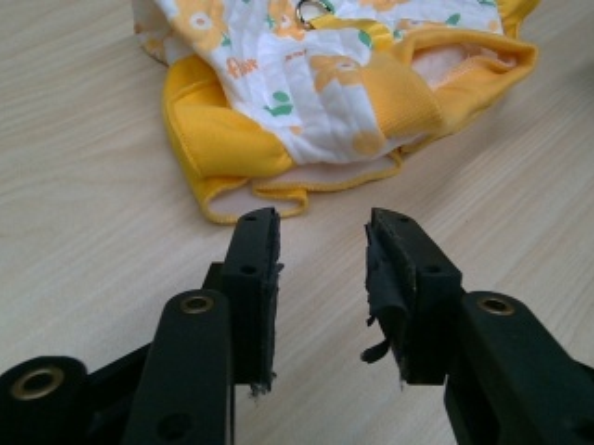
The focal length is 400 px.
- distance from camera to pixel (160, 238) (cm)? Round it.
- ~16 centimeters
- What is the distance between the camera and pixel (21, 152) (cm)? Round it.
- ~17 centimeters
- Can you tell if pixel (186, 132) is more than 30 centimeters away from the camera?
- nope
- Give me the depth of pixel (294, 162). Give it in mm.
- ~165 millimeters
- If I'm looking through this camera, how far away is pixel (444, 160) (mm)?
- ~207 millimeters
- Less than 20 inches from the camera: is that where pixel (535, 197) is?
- yep
